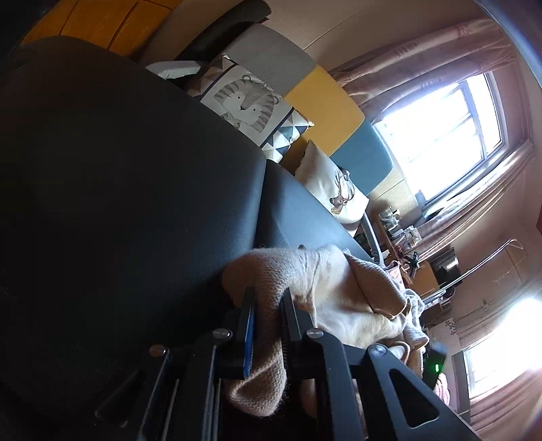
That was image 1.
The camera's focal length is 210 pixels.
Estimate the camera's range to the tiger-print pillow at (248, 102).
roughly 71 centimeters
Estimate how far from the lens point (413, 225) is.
roughly 162 centimeters
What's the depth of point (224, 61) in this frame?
roughly 63 centimeters
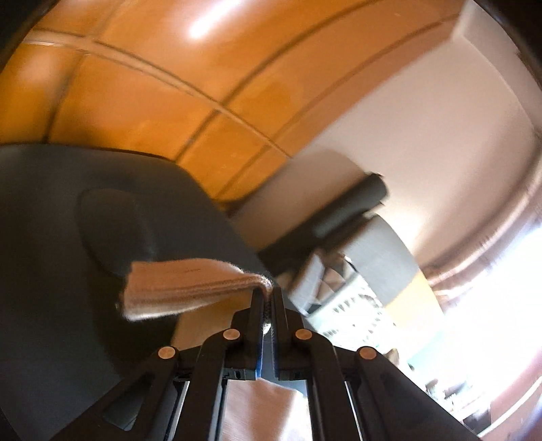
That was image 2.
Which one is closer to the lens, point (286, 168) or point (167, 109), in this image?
point (167, 109)
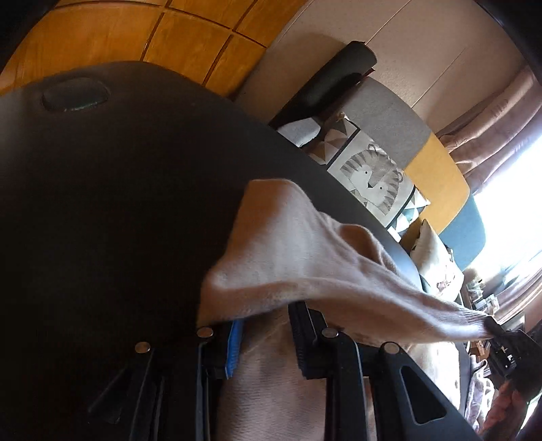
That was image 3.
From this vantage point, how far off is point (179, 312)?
roughly 11 centimeters
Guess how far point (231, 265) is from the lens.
roughly 12 centimeters
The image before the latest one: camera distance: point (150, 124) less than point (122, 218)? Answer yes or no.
no
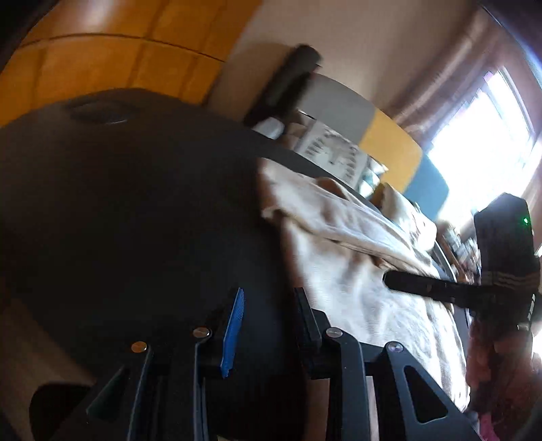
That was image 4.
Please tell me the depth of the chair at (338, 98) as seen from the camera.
roughly 83 centimeters
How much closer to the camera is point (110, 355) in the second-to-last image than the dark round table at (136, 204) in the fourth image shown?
12 centimeters
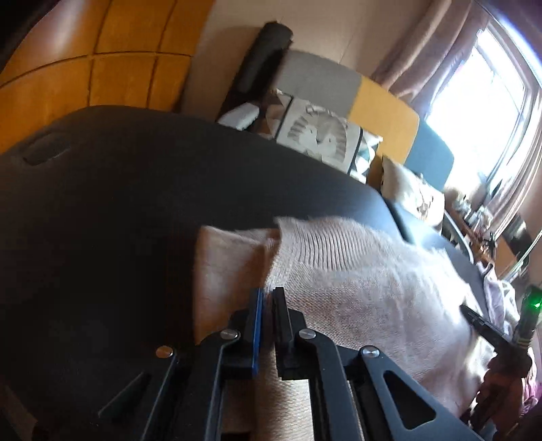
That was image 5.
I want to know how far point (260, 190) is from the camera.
roughly 27 centimeters
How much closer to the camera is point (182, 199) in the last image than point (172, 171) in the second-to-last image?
4 centimeters
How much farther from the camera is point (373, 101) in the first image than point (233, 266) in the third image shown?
76 centimeters
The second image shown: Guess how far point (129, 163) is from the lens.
roughly 34 centimeters
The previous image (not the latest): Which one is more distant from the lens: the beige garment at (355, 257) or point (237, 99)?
point (237, 99)
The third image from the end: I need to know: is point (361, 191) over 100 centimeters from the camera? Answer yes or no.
no
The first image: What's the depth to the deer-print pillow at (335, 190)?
roughly 93 centimeters
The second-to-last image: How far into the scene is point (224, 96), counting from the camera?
roughly 110 centimeters
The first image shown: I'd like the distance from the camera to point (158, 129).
roughly 26 centimeters
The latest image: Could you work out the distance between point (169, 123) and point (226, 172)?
roughly 21 centimeters
